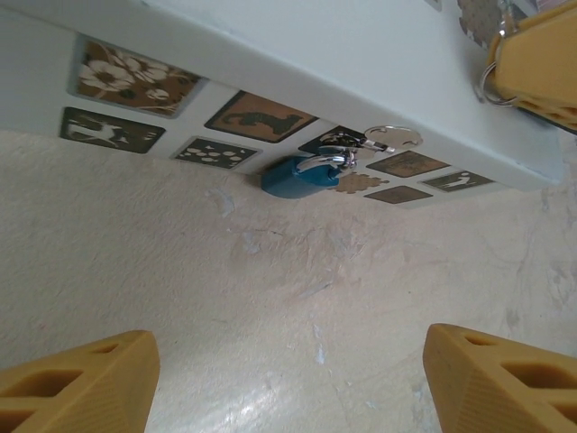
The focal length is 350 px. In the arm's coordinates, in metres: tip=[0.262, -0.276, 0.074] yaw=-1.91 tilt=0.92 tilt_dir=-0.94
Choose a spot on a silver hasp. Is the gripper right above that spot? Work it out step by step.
Silver hasp: at (389, 138)
Going straight down, the gripper lands at: (201, 330)
Error right in the image ≈ 0.030 m
Error up in the image ≈ 0.063 m
Image right, in the arm's axes = (cos(yaw), sin(yaw)) = (cos(-1.91), sin(-1.91)) = (-0.333, -0.943)
Image up, in the arm's axes = (-sin(yaw), cos(yaw)) = (0.943, -0.333)
Move = error right × image right + error up × image up = 0.030 × (-0.333, -0.943) + 0.063 × (0.943, -0.333) = (0.049, -0.049) m
Target = tip + move = (0.262, -0.276) + (0.049, -0.049) = (0.311, -0.325) m
Length of the move = √(0.049² + (-0.049)²) = 0.069 m
Lined up (within 0.02 m)? 0.069 ≥ 0.02, so no
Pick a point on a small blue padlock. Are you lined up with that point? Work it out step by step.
Small blue padlock: at (296, 175)
Going straight down, the gripper lands at: (201, 330)
Error right in the image ≈ 0.023 m
Error up in the image ≈ 0.061 m
Image right, in the arm's axes = (cos(yaw), sin(yaw)) = (cos(-1.91), sin(-1.91)) = (-0.333, -0.943)
Image up, in the arm's axes = (-sin(yaw), cos(yaw)) = (0.943, -0.333)
Move = error right × image right + error up × image up = 0.023 × (-0.333, -0.943) + 0.061 × (0.943, -0.333) = (0.050, -0.042) m
Target = tip + move = (0.262, -0.276) + (0.050, -0.042) = (0.312, -0.318) m
Length of the move = √(0.050² + (-0.042)²) = 0.065 m
Lined up (within 0.02 m)? 0.065 ≥ 0.02, so no
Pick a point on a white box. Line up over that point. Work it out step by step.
White box: at (297, 63)
Going straight down, the gripper lands at: (201, 330)
Error right in the image ≈ -0.018 m (measured parallel to the ground, though from here the point appears right of the landing spot)
Error up in the image ≈ 0.060 m
Image right, in the arm's axes = (cos(yaw), sin(yaw)) = (cos(-1.91), sin(-1.91)) = (-0.333, -0.943)
Image up, in the arm's axes = (-sin(yaw), cos(yaw)) = (0.943, -0.333)
Move = error right × image right + error up × image up = -0.018 × (-0.333, -0.943) + 0.060 × (0.943, -0.333) = (0.063, -0.003) m
Target = tip + move = (0.262, -0.276) + (0.063, -0.003) = (0.325, -0.279) m
Length of the move = √(0.063² + (-0.003)²) = 0.063 m
Lined up already (within 0.02 m)? 0.063 ≥ 0.02, so no
